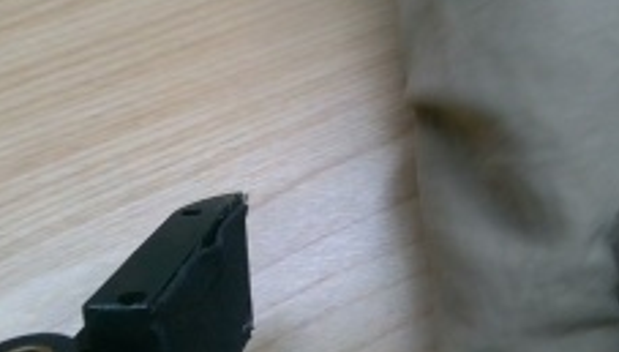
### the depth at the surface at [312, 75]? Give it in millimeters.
149

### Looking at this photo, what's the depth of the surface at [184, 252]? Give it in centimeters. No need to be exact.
8

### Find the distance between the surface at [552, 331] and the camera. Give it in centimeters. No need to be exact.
9

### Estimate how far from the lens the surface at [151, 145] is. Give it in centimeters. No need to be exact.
14

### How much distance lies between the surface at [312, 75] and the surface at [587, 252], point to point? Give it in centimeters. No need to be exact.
8

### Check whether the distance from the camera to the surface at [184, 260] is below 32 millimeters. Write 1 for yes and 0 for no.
0

